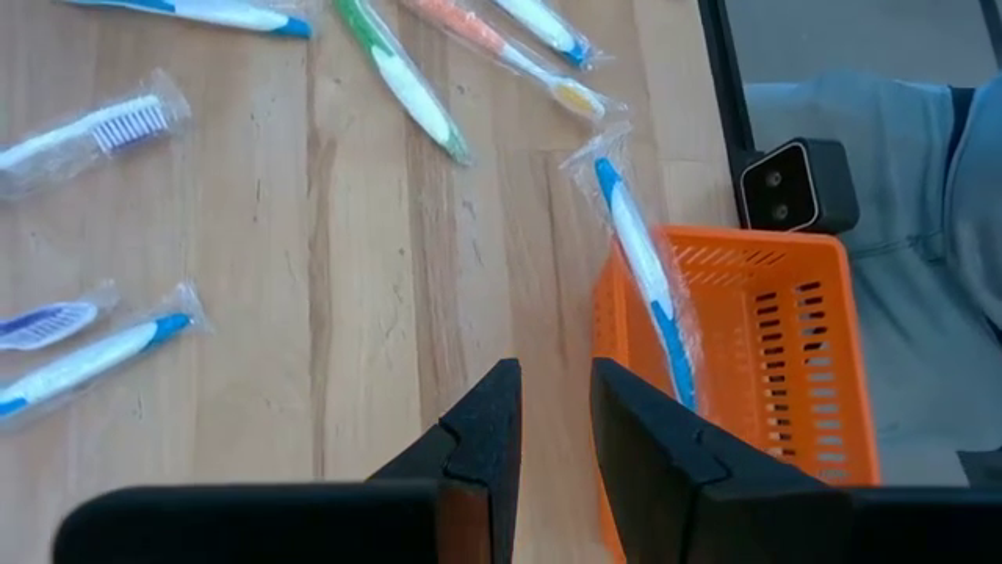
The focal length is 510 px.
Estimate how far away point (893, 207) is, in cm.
55.6
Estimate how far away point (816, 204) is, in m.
0.237
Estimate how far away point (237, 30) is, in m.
0.250
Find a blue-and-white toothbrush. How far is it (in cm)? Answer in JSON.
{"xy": [628, 220], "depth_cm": 19.4}
